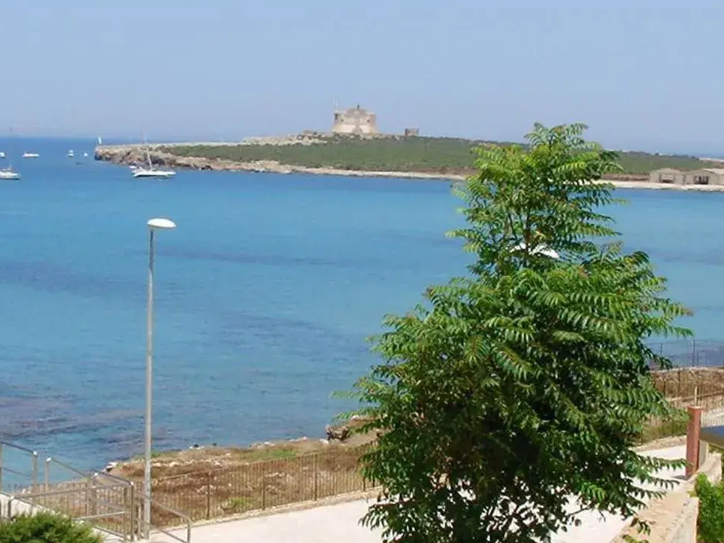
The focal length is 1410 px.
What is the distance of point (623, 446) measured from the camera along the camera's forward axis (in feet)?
53.2

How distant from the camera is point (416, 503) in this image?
51.6 feet

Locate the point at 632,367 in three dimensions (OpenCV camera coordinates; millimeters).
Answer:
(3069, 1079, 16308)

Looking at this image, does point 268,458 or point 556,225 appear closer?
point 556,225

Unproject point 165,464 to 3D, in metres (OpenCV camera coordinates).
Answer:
(-5.45, 5.33, 39.45)

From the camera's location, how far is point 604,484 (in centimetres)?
1593

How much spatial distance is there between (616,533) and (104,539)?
904 cm

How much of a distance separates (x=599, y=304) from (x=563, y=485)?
2044mm

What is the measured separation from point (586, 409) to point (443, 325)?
6.05 ft

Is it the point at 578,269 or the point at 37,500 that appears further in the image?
the point at 37,500

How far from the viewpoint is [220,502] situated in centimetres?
3131

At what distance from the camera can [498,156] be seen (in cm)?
1660

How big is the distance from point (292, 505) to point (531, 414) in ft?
51.7

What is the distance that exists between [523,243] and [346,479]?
1683 centimetres

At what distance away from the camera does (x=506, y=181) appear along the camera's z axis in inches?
647

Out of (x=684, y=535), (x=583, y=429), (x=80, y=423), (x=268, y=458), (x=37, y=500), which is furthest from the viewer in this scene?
(x=80, y=423)

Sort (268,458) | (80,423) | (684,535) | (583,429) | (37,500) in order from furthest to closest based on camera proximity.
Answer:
(80,423), (268,458), (37,500), (684,535), (583,429)

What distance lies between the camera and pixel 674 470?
30.0 m

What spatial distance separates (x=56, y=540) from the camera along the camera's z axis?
20.0 meters

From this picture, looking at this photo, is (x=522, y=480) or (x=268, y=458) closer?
(x=522, y=480)

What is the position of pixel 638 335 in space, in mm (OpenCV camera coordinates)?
(3141, 713, 16302)

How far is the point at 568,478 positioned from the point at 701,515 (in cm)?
724

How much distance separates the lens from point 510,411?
15.2 m
